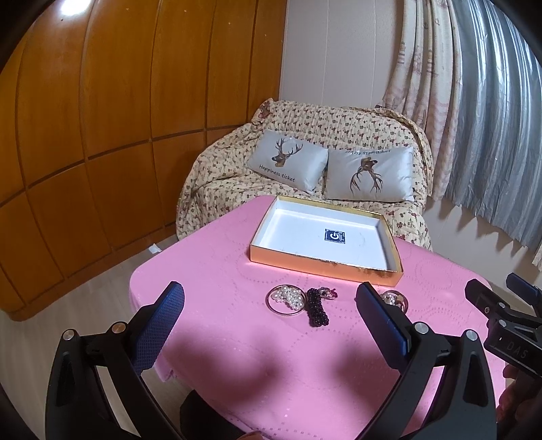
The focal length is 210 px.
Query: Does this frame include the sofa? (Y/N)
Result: Y
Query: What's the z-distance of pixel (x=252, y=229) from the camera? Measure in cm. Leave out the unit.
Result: 48.0
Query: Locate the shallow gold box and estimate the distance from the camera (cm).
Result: (x=325, y=263), 35.4 centimeters
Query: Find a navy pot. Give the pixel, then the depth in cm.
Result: Navy pot not visible
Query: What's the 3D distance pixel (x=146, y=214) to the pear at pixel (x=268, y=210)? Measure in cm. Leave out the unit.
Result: No pear in this image
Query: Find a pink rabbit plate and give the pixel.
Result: Can't see any pink rabbit plate
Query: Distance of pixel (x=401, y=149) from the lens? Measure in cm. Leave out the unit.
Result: 90.6
